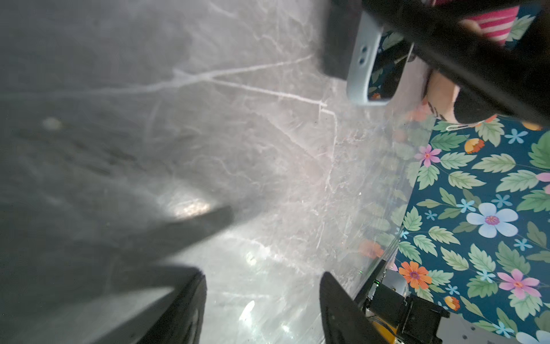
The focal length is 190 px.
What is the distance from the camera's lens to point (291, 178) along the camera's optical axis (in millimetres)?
125

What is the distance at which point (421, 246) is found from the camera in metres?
0.627

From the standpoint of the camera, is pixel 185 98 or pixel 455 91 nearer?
pixel 185 98

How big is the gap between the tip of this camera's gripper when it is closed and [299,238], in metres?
0.068

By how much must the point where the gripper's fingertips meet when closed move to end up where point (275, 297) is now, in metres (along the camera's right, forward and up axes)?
(0.010, 0.062, -0.043)

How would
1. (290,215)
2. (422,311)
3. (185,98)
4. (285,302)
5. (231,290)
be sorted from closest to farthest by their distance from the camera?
(185,98) < (231,290) < (290,215) < (285,302) < (422,311)

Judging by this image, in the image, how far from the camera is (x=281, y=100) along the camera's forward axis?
0.100 metres

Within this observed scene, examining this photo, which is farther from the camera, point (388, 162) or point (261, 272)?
point (388, 162)

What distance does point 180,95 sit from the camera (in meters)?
0.066

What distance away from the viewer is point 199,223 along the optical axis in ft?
0.282

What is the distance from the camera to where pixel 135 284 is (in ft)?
0.241

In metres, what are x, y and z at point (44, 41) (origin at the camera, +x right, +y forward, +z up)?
(-0.051, 0.044, 0.029)

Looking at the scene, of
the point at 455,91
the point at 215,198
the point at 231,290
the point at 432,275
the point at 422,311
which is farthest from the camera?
the point at 432,275

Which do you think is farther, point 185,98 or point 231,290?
point 231,290

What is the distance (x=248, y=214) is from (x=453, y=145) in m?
0.701

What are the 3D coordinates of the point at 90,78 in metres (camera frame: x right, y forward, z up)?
(-0.046, 0.050, 0.024)

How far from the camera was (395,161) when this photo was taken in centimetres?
31.5

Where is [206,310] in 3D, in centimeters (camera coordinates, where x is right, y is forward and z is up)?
(-3.2, 10.4, -7.0)

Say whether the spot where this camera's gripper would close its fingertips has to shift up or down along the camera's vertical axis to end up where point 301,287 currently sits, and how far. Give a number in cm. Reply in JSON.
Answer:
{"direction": "down", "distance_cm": 5.3}

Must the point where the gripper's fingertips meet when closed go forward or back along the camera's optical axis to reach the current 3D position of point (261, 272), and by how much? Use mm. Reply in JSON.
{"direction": "forward", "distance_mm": 37}

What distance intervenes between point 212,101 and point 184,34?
0.83 inches

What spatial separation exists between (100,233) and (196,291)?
0.041m

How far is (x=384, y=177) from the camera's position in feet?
0.968

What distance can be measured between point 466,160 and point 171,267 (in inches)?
29.34

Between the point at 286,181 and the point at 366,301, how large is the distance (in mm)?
421

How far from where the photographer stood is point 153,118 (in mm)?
63

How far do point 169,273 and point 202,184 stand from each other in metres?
0.038
